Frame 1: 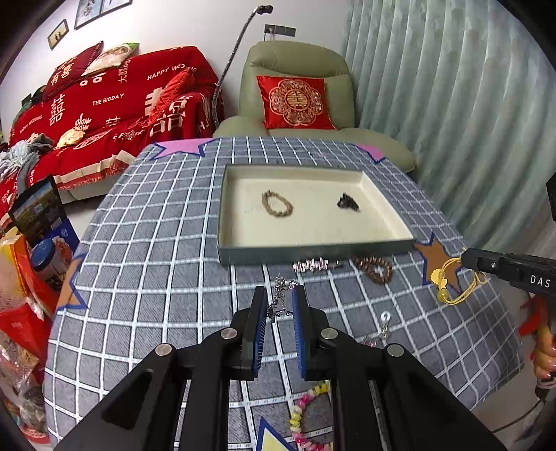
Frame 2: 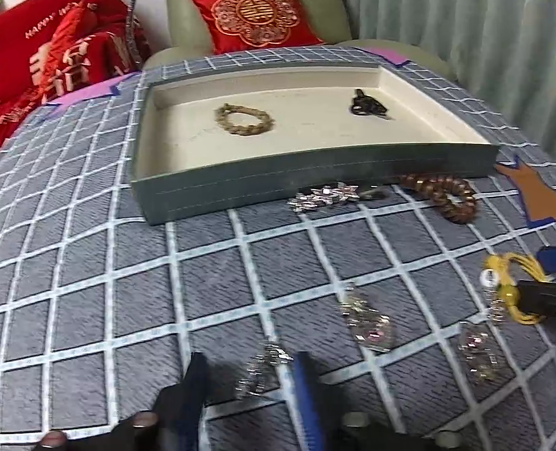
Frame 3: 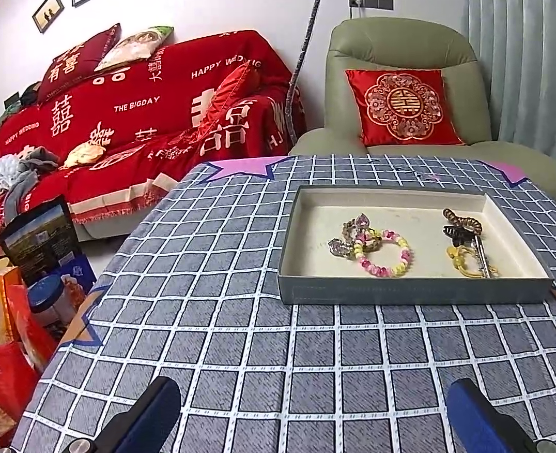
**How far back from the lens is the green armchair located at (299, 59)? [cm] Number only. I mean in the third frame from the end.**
103.7

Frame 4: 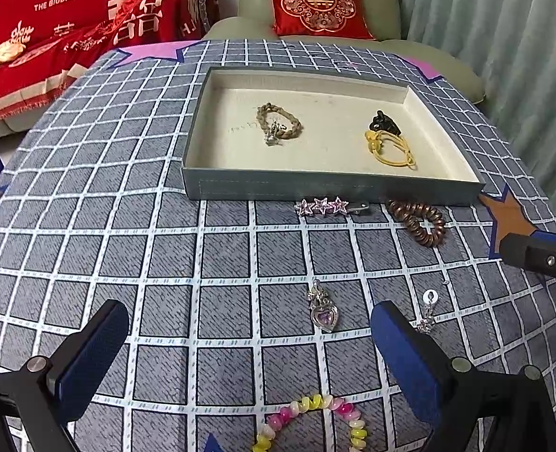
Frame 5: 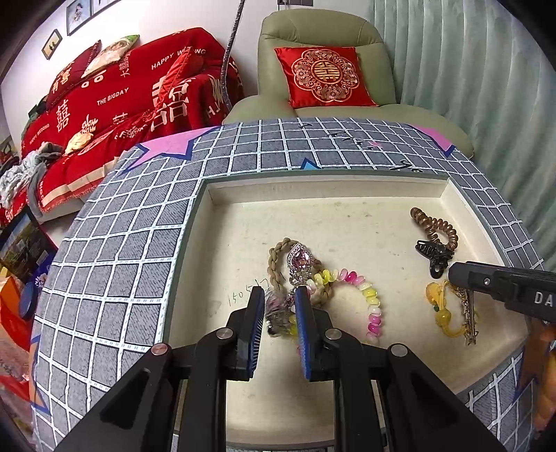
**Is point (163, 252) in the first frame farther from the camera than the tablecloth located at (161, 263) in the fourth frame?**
yes

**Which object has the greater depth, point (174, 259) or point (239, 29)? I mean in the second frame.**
point (239, 29)

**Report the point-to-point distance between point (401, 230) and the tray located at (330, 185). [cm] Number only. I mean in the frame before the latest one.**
7.6

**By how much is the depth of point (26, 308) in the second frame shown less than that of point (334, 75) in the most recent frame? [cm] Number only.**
60.5

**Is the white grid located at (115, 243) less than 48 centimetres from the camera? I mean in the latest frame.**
yes

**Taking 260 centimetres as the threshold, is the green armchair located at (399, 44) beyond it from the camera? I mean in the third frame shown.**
no

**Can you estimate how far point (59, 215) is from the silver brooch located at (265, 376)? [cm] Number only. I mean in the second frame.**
19.7

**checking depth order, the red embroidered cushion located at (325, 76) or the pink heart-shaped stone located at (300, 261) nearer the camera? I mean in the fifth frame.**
pink heart-shaped stone

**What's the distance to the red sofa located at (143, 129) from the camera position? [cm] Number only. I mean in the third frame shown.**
167.0

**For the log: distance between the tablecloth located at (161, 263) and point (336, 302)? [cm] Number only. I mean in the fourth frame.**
12.8

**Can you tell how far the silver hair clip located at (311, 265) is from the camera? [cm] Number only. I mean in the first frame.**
26.6

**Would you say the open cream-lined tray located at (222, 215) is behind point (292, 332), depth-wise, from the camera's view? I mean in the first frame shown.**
yes

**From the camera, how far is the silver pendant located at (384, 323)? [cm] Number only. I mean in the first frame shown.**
22.1

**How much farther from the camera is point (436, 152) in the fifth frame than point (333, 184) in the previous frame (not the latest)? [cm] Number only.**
9.1

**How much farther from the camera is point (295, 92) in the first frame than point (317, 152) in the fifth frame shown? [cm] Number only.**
71.8

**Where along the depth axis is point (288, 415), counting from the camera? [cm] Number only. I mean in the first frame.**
14.6

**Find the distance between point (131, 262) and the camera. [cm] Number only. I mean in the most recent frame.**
18.0

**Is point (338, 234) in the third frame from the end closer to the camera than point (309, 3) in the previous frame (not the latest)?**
yes

